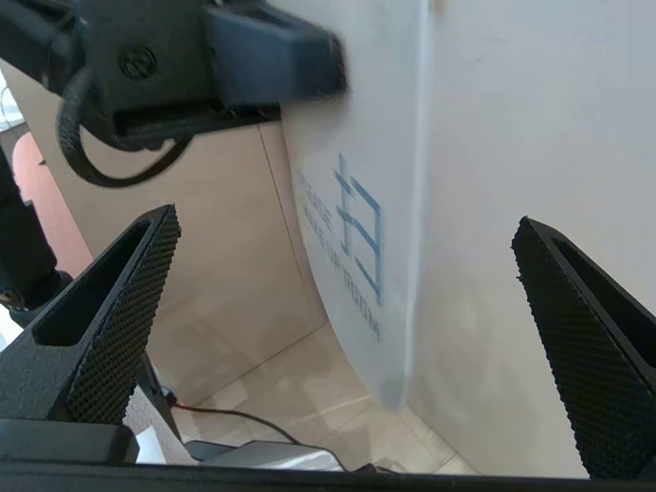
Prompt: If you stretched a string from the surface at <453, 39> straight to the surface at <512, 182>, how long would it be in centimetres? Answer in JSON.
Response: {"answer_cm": 14.6}

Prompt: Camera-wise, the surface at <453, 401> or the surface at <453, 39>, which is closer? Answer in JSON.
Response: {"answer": "surface at <453, 39>"}

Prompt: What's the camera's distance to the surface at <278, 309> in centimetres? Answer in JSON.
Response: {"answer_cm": 110.4}

